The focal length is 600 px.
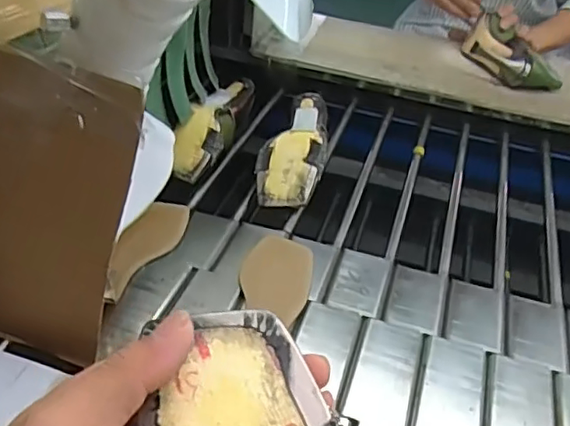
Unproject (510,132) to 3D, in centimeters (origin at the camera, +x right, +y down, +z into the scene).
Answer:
(38.2, -13.7, 101.3)

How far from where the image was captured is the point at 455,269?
40.43 inches

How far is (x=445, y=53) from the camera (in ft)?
3.583

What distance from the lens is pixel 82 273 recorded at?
1.449 feet

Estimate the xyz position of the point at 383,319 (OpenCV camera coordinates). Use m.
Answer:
(0.102, 0.111, 0.620)

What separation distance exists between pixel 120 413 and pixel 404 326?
1.445ft

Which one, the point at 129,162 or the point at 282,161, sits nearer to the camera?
the point at 129,162

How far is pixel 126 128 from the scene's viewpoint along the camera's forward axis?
0.413 m

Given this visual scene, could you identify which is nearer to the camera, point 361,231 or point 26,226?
point 26,226

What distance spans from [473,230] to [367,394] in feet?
2.056

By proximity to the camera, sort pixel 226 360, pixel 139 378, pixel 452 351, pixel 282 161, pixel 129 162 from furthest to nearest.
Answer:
1. pixel 282 161
2. pixel 452 351
3. pixel 129 162
4. pixel 226 360
5. pixel 139 378

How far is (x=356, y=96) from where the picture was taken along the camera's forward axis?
102.2cm

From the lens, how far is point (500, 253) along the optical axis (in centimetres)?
73.1

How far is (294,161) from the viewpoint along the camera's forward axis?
759mm

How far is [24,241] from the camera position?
0.440 metres

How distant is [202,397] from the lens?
0.235 metres

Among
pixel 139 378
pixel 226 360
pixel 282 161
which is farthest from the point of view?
pixel 282 161

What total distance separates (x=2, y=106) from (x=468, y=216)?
87.9cm

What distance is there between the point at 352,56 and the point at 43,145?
0.748m

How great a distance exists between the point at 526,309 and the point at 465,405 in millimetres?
162

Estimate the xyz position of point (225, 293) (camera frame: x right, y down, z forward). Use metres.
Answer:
(-0.063, 0.085, 0.627)

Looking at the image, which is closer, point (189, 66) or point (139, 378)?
point (139, 378)

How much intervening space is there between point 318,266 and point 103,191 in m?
0.311
